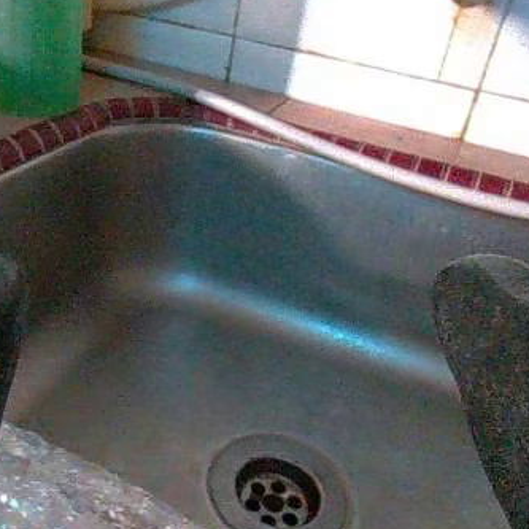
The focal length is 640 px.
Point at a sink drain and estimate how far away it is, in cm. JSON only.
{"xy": [278, 491], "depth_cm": 37.7}
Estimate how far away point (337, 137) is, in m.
0.44
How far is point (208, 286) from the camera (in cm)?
49.3
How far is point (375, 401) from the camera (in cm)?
43.4
